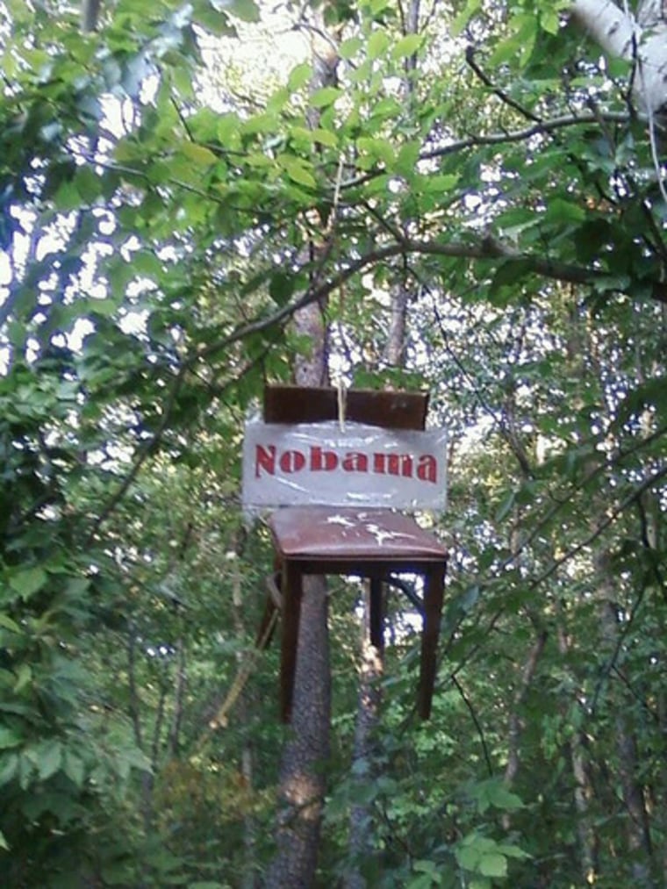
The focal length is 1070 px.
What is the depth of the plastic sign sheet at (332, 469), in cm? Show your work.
Endpoints: (242, 464), (446, 471)
Real size: about 37.3 cm
Apparent size = sqrt((446 - 242)^2 + (471 - 464)^2) = 204 px
Depth = focal length * real size / apparent size = 1070 * 37.3 / 204 = 195.6 cm
